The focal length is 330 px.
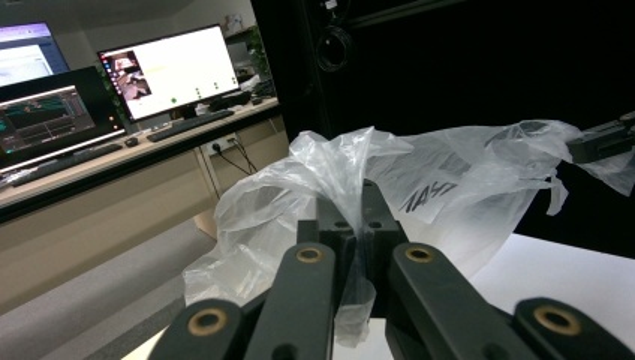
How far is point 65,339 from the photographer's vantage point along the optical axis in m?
1.561

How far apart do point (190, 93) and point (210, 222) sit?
2.534 feet

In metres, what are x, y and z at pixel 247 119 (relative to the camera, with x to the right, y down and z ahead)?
(-0.288, -0.254, 1.348)

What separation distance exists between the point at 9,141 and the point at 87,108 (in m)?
0.339

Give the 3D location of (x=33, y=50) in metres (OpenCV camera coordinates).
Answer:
(-3.146, -1.443, 3.583)

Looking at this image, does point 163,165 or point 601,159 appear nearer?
point 601,159

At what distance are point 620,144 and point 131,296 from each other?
2.071 m

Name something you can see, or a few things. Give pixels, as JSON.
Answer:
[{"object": "bag", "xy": [450, 195]}]

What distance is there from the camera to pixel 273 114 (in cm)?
140.1

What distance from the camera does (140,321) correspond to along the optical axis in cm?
157.1

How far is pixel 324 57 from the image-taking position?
1.351 metres

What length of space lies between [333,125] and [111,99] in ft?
3.814

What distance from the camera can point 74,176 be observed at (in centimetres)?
108.7

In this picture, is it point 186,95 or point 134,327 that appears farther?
point 186,95

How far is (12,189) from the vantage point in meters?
1.204

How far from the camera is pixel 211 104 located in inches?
77.56

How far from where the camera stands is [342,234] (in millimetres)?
83

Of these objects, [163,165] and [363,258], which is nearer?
[363,258]
